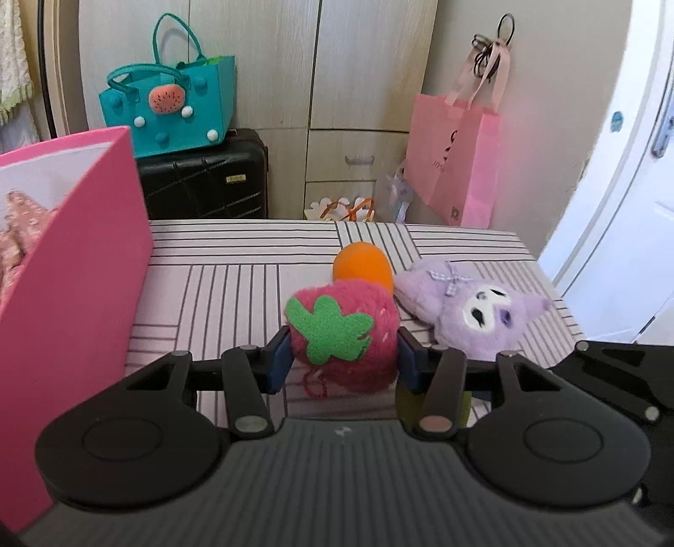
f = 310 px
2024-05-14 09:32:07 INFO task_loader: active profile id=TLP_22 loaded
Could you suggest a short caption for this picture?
Gripper reaching for a fuzzy toy
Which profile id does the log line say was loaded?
The log line says profile TLP_22 was loaded.
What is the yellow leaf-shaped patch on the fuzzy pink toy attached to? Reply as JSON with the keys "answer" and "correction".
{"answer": "the front of the fuzzy pink toy", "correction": "the patch is green, not yellow"}
Measure the tall pink box located at (72, 253) to the orange sponge located at (362, 263), straight line. Tell me briefly.
~17.8 centimeters
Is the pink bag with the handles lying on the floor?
No, it is hanging by its handles from a hook on the wall.
what depth is the purple plush located at (476, 312) at
Tell me briefly.
Maybe 19.1 centimeters.
